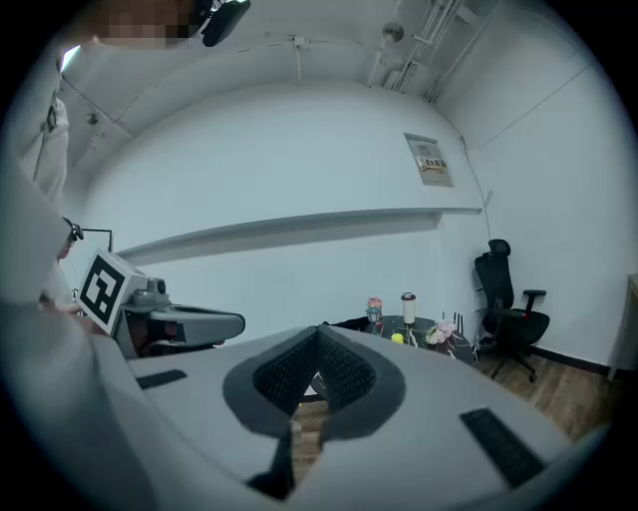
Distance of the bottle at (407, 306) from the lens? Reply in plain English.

The z-distance from the camera to the bottle at (407, 306) is 79.7 cm.

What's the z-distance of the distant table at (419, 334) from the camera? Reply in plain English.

The photo places the distant table at (419, 334) at a depth of 65.1 cm.

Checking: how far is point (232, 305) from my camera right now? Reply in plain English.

Along the camera's viewing axis, point (232, 305) is 101.1 cm out.

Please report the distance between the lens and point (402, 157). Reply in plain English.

Point (402, 157) has a depth from the camera of 101.8 cm.

